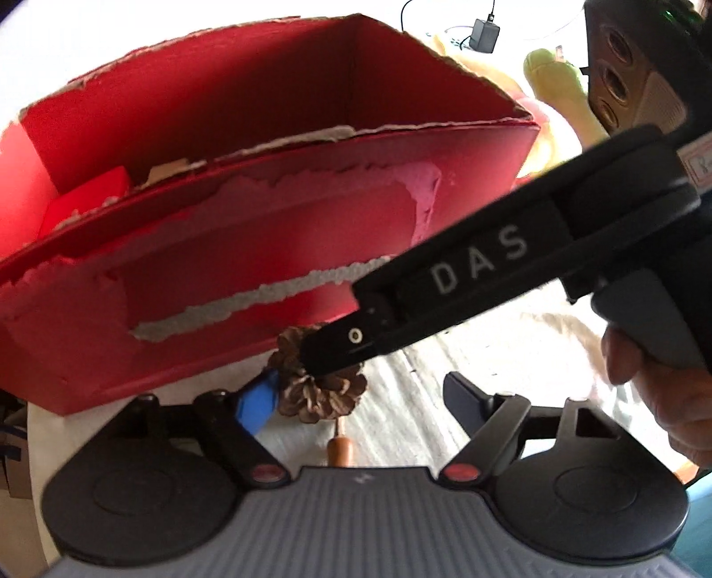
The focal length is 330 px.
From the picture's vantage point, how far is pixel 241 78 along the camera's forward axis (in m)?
0.205

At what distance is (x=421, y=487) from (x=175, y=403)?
159 mm

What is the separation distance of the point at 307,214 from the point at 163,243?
4.8cm

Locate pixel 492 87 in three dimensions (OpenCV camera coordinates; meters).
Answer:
(0.060, -0.100, 0.128)

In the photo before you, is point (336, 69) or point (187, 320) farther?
point (336, 69)

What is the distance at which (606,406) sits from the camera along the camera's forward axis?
0.192 m

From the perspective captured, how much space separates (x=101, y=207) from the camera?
0.221 feet

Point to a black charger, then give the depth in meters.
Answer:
[484,31], 0.435 meters

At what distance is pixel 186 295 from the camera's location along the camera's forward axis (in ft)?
0.361

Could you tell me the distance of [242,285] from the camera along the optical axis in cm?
12.2

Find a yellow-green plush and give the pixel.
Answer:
(556,80)

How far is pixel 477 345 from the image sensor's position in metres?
0.204

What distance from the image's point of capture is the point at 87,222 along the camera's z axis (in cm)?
6.5

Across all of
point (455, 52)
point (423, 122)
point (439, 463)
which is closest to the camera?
point (439, 463)

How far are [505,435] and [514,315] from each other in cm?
16.4

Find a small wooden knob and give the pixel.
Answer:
(340, 449)

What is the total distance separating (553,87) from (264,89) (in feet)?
0.829

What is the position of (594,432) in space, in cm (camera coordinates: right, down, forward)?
(6.5, 3.9, 7.3)

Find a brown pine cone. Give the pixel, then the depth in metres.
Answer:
[321, 393], 0.136 metres

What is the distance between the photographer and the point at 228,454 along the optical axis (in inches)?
2.54

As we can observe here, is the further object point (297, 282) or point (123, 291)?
point (297, 282)

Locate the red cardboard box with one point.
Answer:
(266, 248)
